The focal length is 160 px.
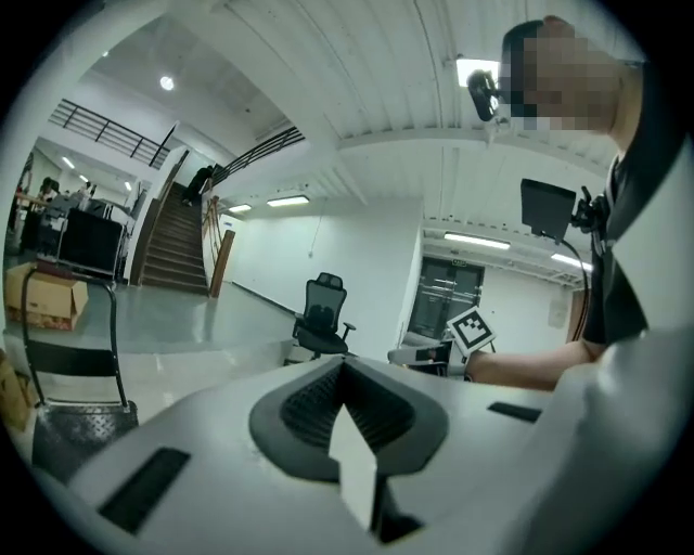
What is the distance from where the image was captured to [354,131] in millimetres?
1565

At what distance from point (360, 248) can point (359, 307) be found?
3.263ft

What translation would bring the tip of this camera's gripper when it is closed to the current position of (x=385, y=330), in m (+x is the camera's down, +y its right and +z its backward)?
(0.747, 0.619, -2.251)

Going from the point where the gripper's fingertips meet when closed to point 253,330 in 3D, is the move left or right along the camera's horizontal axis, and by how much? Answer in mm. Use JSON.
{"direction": "left", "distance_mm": 1143}

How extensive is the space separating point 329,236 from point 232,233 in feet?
6.02

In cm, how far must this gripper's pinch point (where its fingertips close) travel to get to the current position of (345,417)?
154.5

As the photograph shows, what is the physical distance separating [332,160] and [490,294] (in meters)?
5.08

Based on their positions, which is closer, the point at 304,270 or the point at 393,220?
the point at 393,220

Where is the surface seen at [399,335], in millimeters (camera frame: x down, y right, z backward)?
(962, 915, -2529)

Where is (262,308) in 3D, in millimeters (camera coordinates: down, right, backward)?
(617, -1587, -3001)

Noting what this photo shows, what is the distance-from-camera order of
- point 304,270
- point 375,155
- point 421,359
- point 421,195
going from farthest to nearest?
point 304,270
point 421,195
point 375,155
point 421,359

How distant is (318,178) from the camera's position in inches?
106.53

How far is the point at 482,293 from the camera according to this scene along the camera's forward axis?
3826mm

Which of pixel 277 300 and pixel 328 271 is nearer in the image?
pixel 328 271

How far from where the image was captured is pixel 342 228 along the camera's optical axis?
9.942 ft

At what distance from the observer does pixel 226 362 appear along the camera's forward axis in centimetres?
117.5

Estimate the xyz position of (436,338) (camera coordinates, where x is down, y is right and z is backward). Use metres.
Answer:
(1.795, 2.688, -4.225)

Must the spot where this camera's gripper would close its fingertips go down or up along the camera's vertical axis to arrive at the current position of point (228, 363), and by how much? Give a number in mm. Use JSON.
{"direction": "down", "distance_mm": 726}

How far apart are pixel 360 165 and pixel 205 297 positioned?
332.9 centimetres

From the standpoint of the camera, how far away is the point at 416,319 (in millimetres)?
4570

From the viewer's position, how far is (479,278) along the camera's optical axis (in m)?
3.94

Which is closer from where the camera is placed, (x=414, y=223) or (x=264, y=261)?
(x=414, y=223)

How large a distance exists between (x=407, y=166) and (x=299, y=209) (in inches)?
102.50

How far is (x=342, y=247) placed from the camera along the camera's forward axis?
2.95 meters

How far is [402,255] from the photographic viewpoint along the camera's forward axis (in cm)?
245.3

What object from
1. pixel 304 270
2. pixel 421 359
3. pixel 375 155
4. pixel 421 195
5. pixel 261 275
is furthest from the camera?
pixel 261 275

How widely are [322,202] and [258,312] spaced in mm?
2597
